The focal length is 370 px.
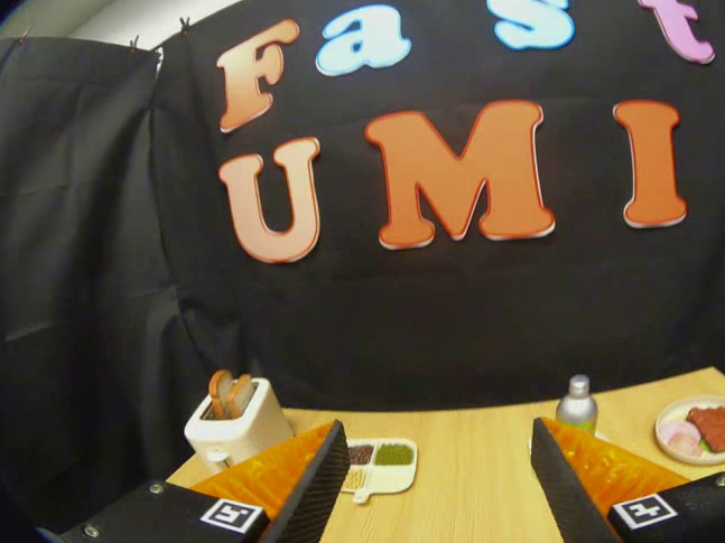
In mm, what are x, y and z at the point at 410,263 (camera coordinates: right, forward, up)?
(101, 770, 19)

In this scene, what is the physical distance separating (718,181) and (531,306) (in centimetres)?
55.7

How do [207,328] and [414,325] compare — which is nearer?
[414,325]

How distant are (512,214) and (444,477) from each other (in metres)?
0.57

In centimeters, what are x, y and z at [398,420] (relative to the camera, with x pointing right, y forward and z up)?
(6.3, 71.6, -36.0)

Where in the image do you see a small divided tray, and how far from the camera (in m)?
(381, 465), 0.551 m

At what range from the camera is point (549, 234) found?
65.5cm

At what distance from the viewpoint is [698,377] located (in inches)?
19.93

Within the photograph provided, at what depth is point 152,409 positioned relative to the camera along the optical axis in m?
0.93

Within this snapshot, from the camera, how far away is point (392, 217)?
0.76 meters

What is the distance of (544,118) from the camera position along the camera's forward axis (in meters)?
0.60

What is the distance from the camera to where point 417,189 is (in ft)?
2.39

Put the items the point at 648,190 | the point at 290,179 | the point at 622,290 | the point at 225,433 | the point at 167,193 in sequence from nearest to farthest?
the point at 225,433
the point at 648,190
the point at 622,290
the point at 290,179
the point at 167,193

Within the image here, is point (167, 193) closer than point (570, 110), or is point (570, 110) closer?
point (570, 110)

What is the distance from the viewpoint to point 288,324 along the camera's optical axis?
0.93m

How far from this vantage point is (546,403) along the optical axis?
2.092ft

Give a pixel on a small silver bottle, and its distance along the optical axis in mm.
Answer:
[576, 405], 398 mm

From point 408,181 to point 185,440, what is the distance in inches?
43.45

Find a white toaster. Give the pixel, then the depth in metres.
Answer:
(240, 428), 0.492 metres

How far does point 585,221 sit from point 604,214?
4.5 cm
